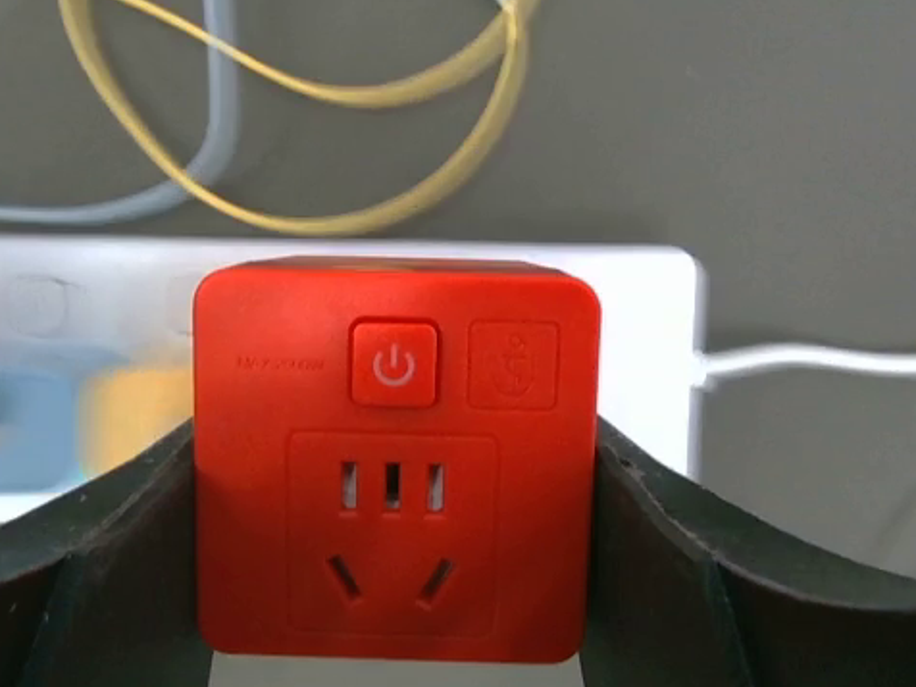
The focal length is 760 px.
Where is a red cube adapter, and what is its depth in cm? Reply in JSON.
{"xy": [399, 408], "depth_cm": 11.0}
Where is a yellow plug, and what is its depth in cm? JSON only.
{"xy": [133, 403], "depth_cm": 16.2}
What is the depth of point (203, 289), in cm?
10.7
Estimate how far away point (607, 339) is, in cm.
19.6
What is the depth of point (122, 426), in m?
0.162
